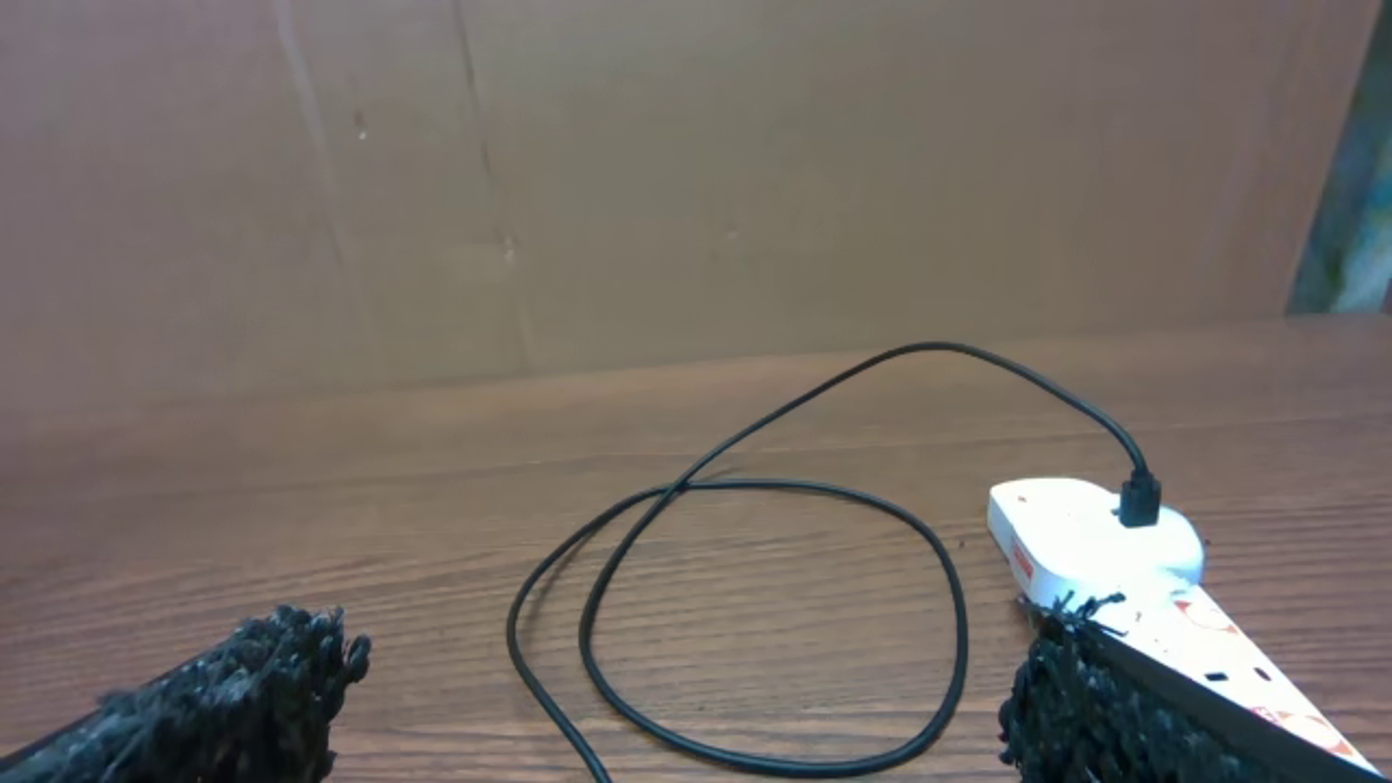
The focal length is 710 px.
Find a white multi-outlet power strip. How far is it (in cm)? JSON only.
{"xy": [1084, 557], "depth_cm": 28.9}
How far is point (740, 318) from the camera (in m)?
0.63
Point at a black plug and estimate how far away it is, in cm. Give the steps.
Position in the image: (1138, 512)
Edge pixels: (1139, 470), (1139, 525)
Apparent size = 525 - 470 = 55 px
Physical size ≈ 2.3 cm
Distance from the camera = focal length * physical size / apparent size = 710 * 2.3 / 55 = 29.7 cm
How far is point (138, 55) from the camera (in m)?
0.55
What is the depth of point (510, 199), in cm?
59.0
